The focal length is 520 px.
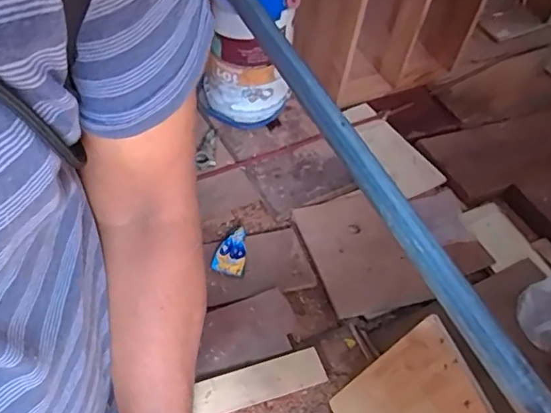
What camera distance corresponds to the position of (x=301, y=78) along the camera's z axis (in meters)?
1.010

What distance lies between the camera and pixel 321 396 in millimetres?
1268

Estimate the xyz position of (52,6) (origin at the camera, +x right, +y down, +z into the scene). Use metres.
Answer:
(-0.075, -0.067, 0.177)

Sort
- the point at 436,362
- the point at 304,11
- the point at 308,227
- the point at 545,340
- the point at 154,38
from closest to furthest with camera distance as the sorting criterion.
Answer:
the point at 154,38 < the point at 436,362 < the point at 545,340 < the point at 308,227 < the point at 304,11

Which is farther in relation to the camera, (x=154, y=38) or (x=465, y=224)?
(x=465, y=224)

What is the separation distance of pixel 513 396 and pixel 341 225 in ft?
2.960

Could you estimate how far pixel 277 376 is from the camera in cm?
127.3

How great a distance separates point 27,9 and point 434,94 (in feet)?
6.257

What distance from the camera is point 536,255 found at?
156.4cm

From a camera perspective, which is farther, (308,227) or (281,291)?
(308,227)

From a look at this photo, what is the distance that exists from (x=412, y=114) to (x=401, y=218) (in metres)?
1.184

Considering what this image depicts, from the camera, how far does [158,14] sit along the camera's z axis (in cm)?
24.6

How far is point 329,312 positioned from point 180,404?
111.2cm

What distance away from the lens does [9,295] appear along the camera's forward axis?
0.714ft

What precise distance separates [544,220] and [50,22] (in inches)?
64.18

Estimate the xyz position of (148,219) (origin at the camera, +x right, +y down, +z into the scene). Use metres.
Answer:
(-0.082, 0.008, 0.329)

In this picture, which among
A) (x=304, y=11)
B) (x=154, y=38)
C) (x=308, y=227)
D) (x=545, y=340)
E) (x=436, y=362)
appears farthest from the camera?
(x=304, y=11)

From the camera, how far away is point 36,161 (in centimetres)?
19.2

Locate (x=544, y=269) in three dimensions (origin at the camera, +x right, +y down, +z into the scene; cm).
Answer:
(68.6, 17.8, 151.9)

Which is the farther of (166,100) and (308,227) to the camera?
(308,227)

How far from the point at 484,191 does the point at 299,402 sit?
2.875ft

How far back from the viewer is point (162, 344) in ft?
1.109

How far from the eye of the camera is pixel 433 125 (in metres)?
1.918
